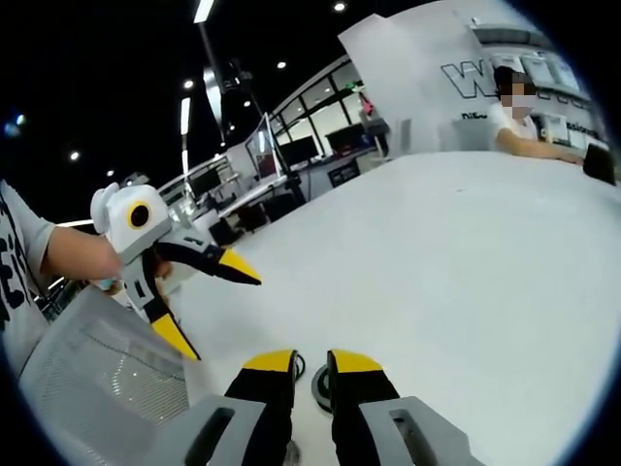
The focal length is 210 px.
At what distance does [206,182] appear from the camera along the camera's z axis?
262.2 cm

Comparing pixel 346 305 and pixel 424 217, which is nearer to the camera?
pixel 346 305

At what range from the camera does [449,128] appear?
1.258 metres

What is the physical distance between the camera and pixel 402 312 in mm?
178

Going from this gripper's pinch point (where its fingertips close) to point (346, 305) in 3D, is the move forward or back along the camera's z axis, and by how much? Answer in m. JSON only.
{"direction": "forward", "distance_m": 0.092}

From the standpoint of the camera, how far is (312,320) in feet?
0.710

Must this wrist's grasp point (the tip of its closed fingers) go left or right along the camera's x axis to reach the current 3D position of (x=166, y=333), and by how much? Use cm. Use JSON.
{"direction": "left", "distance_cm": 12.7}

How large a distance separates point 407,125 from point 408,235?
1910 millimetres

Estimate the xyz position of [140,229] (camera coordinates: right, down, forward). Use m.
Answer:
(-0.175, -0.018, 0.154)

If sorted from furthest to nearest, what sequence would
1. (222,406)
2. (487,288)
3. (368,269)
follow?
(368,269), (487,288), (222,406)

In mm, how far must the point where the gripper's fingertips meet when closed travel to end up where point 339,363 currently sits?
41

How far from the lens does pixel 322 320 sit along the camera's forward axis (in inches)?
8.31

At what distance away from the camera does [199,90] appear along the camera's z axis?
1.749 metres

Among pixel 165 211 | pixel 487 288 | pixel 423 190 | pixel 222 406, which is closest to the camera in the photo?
pixel 222 406

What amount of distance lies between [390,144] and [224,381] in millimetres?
2265

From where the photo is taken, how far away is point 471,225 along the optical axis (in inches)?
9.26

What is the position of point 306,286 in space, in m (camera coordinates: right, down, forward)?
(-0.009, 0.054, 0.277)

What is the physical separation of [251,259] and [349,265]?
243 mm

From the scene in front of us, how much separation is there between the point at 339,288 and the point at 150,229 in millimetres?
227

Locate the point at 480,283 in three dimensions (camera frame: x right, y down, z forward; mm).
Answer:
(171, 37, 155)

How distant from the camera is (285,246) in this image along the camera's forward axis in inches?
16.90

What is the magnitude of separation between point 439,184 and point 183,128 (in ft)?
11.239

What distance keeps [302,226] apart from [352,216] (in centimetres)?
12.8

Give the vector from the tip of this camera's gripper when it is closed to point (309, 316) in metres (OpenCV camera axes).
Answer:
(-0.008, 0.016, 0.100)

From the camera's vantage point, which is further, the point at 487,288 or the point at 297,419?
the point at 487,288

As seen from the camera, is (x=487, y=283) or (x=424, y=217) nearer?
(x=487, y=283)

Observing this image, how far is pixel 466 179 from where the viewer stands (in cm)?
37.7
